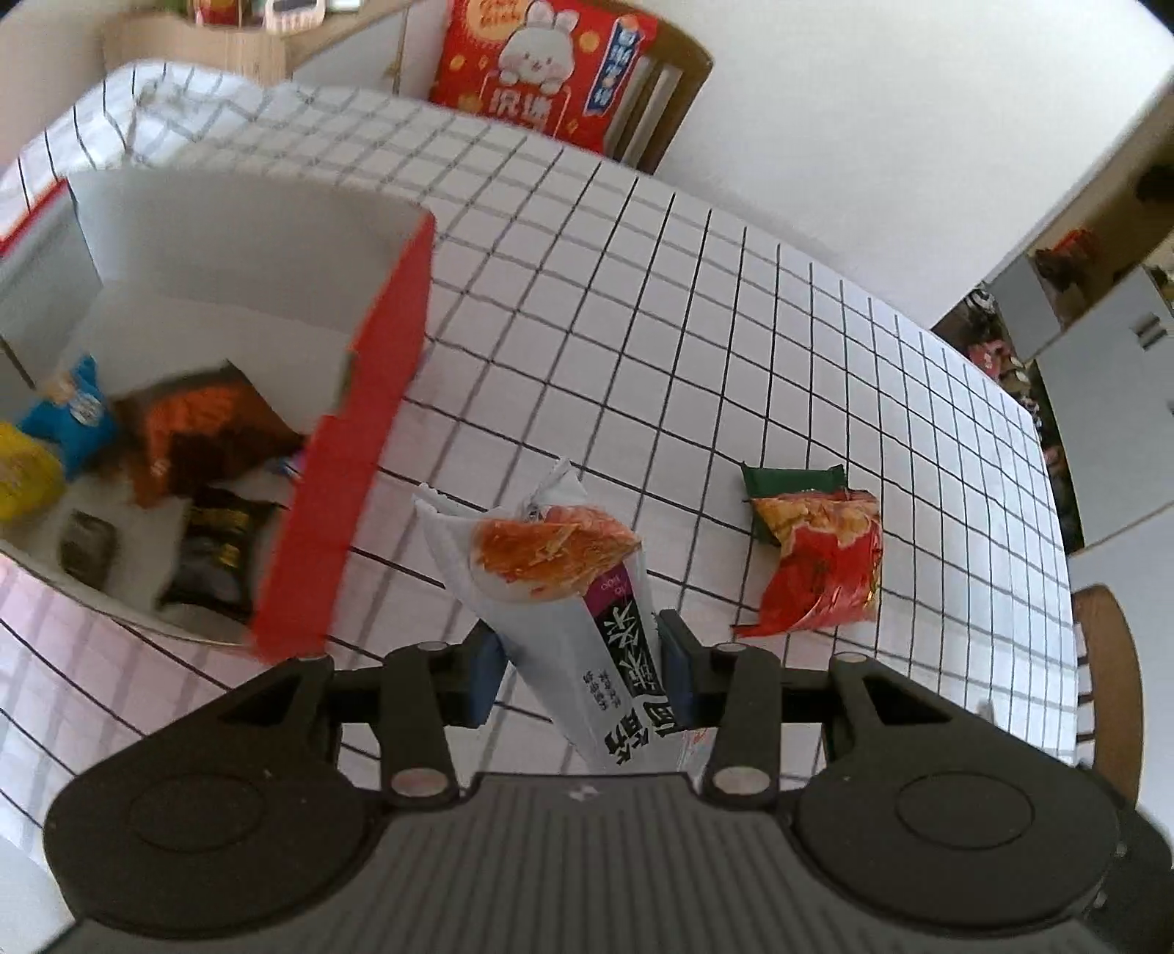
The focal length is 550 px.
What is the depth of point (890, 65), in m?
0.656
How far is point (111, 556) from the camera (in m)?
0.208
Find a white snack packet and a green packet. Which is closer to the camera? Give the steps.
White snack packet: at (572, 621), depth ≈ 12.4 cm
Green packet: at (764, 481), depth ≈ 33.7 cm
Comparison: 12.4 < 33.7
Closer to the camera: white snack packet
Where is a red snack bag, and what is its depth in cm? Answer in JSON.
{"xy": [544, 67], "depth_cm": 72.0}
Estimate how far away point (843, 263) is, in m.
1.088
